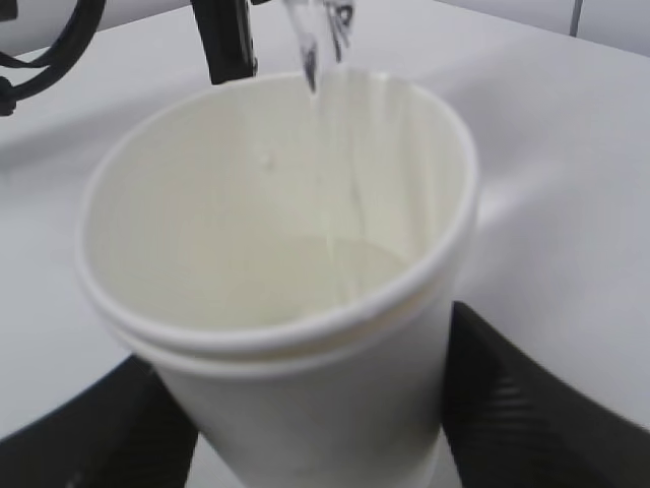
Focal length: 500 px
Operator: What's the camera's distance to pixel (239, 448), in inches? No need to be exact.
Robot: I'd say 4 in.
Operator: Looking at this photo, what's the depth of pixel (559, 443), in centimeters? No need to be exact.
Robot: Looks like 7 cm.
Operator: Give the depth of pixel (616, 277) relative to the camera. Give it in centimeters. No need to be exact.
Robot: Around 21 cm.
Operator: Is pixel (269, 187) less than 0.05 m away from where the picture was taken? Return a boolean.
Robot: false
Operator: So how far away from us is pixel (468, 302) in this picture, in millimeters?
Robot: The camera is 214 mm from pixel (468, 302).
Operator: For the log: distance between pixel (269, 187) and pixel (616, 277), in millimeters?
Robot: Best guess: 163 mm.
